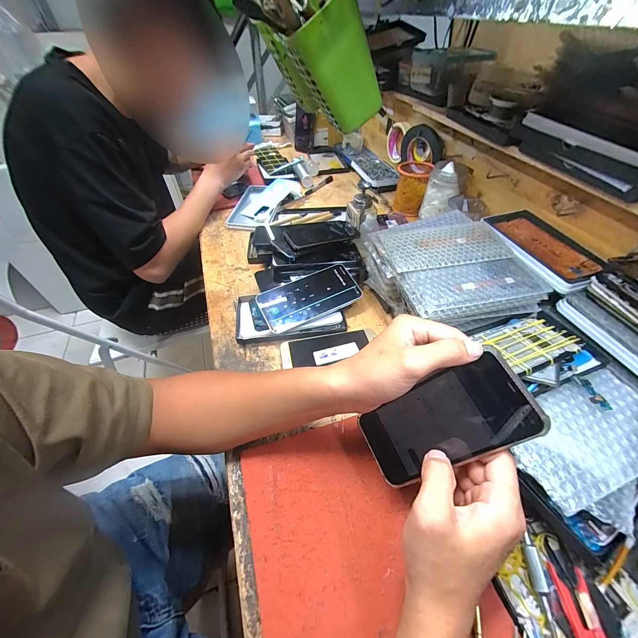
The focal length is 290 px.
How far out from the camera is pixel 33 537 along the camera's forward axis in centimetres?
23.0

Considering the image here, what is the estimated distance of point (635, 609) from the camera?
0.25 m

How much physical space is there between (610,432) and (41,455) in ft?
1.70

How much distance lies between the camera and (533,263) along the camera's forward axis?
1.306 ft

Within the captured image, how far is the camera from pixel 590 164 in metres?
0.34

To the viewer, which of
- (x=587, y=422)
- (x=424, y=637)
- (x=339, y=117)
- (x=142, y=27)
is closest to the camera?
(x=424, y=637)

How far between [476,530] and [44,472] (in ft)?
1.11

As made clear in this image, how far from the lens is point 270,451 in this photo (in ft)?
1.10

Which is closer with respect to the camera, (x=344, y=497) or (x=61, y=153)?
(x=344, y=497)

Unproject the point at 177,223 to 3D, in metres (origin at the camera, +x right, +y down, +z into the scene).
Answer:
(-0.296, -0.199, 0.600)

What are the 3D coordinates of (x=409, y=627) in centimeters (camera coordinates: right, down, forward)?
(6.2, 20.9, 19.5)

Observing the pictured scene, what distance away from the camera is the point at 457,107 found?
51.7 cm

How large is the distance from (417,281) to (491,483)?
0.23m

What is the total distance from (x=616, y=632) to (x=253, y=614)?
0.985 ft

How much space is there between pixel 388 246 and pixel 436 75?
39.2cm

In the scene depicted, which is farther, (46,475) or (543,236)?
(543,236)

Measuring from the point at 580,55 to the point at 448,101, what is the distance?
18.6 centimetres

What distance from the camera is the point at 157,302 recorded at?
2.276 feet

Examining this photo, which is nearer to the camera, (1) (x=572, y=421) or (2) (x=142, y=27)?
(1) (x=572, y=421)

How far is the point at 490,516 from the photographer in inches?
7.90

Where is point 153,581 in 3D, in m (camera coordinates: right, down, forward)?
(-0.226, 0.360, 0.394)

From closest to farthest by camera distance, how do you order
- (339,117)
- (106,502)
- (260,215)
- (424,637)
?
(424,637) → (339,117) → (106,502) → (260,215)

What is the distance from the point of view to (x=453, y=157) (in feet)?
1.93
